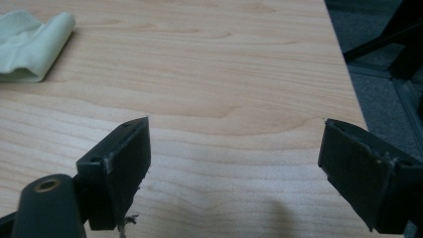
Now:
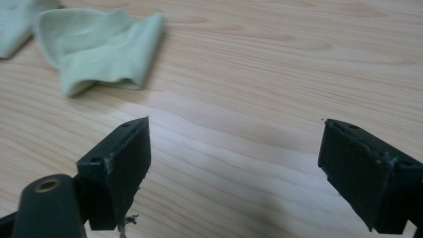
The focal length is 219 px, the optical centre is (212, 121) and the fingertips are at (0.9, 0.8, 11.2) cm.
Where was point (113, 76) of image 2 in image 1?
[6, 66]
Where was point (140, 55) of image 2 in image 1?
[41, 48]
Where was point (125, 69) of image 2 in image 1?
[20, 59]
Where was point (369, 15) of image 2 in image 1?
[262, 11]
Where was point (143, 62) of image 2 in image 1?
[44, 54]
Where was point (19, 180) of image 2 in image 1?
out of view
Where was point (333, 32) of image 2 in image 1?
[233, 24]
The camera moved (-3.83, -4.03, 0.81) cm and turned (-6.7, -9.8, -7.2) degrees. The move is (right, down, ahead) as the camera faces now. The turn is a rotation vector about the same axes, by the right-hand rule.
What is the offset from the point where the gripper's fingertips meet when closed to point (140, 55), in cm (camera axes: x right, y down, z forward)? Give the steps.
Match in image 1: (41, 48)
Lens distortion: small
Corrected for the turn = (41, 48) rotated by (6.7, 9.8, 7.2) degrees = (99, 10)
Shift in y = 10 - 55 = -45 px
Pixels from centre = 10 - 121 = -111 px
Depth = (focal length * move down - pixels from centre * move ahead) / shift = (219 * (-4.03) - (-111) * 0.81) / (-45) = (-882.57 - (-89.91)) / (-45) = -792.66 / (-45) = 17.6 cm
Right of the camera = (x - centre x) * depth / focal length = (140 - 212) * 17.6 / 219 = -5.8 cm
Down from the camera = (y - centre y) * depth / focal length = (55 - 121) * 17.6 / 219 = -5.3 cm
Offset = (right, down, depth) - fingertips = (-5.8, -5.3, 17.6) - (0.9, 0.8, 11.2) = (-6.7, -6.1, 6.4) cm
Between the fingers? no
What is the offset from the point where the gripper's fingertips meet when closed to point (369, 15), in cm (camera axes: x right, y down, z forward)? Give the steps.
Match in image 1: (262, 11)
Lens distortion: small
Corrected for the turn = (262, 11) rotated by (6.7, 9.8, 7.2) degrees = (326, -21)
Shift in x = 326 - 369 = -43 px
Pixels from centre = 326 - 212 = 114 px
Depth = (focal length * move right - pixels from centre * move ahead) / shift = (219 * (-3.83) - 114 * 0.81) / (-43) = (-838.77 - 92.34) / (-43) = -931.11 / (-43) = 21.7 cm
Right of the camera: about 15.7 cm
Down from the camera: about -10.6 cm
Offset = (right, down, depth) - fingertips = (15.7, -10.6, 21.7) - (0.9, 0.8, 11.2) = (14.8, -11.4, 10.5) cm
Between the fingers? no
